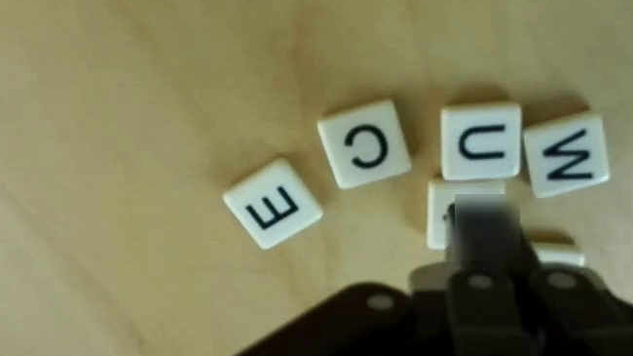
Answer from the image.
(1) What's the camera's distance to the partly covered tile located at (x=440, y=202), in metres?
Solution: 0.176 metres.
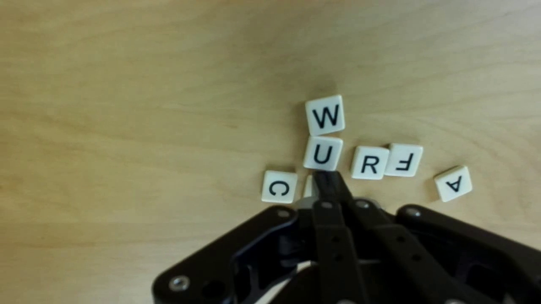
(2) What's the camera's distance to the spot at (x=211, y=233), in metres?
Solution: 0.189 metres.
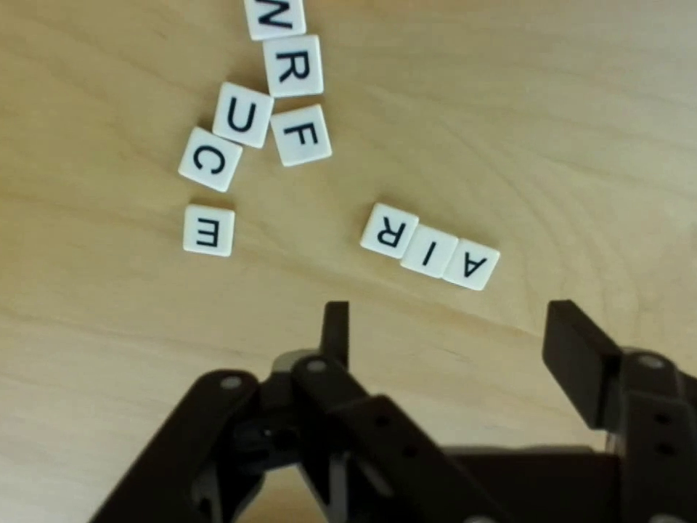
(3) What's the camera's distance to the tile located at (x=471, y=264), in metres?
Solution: 0.217 metres.
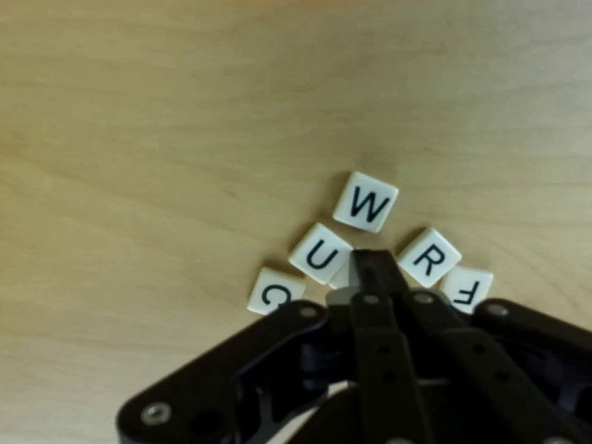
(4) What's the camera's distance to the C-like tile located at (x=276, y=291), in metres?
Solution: 0.173 metres.
